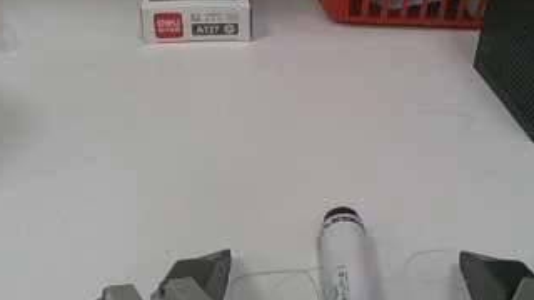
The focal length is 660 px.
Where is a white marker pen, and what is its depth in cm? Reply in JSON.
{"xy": [347, 272], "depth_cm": 20.9}
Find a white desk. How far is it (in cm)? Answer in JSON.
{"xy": [122, 165], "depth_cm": 26.7}
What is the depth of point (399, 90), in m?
0.324
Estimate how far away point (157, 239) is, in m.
0.234
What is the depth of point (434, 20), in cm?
37.4
